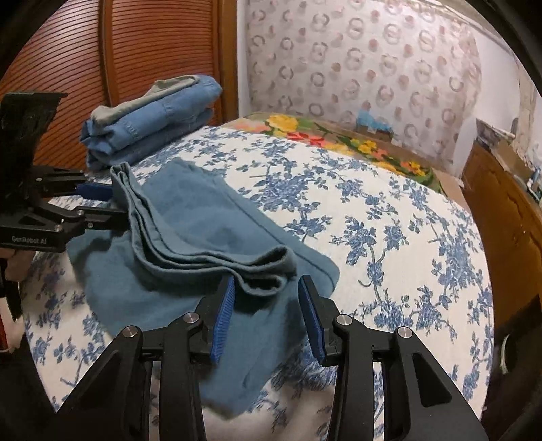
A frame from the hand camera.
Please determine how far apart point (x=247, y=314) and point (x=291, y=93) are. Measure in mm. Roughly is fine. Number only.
2157
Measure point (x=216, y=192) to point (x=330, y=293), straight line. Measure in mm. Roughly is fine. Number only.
152
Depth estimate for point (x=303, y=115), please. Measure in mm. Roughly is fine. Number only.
1880
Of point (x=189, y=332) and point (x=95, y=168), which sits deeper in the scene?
point (x=95, y=168)
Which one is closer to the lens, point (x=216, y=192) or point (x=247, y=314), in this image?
point (x=247, y=314)
